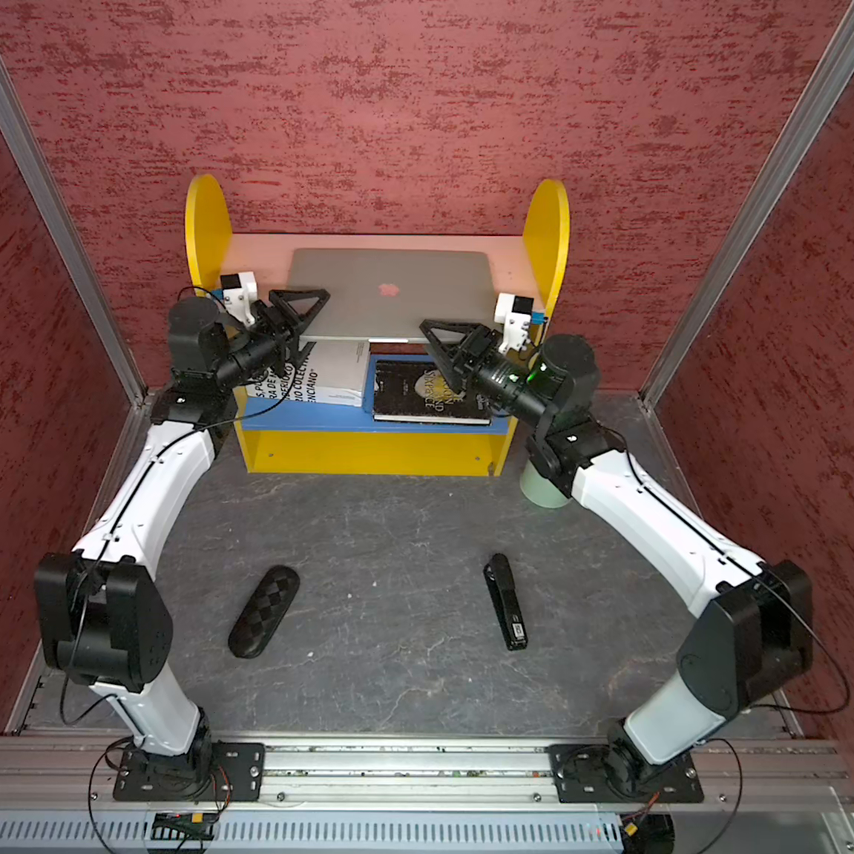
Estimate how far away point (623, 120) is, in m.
0.825
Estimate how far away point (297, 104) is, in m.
0.803
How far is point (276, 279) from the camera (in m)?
0.815
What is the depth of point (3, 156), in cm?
82.8
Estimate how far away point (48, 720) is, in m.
0.797
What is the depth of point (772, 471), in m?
0.900
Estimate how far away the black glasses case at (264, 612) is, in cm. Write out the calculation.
Endpoints: (238, 657), (291, 566)
True span: about 16.5 cm
Span in the image = sqrt((291 - 238)^2 + (657 - 566)^2) = 105 px
Focal length: about 540 px
Distance = focal length * true span / span in the image = 540 * 16.5 / 105 = 84.9 cm
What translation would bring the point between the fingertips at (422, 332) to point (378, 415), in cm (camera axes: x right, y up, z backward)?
-5.6, -9.9, -25.9
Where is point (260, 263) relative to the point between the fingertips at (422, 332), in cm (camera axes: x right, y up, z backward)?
-24.2, 13.5, -12.7
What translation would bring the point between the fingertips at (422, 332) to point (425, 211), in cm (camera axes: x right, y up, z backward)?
2.6, 25.3, -21.4
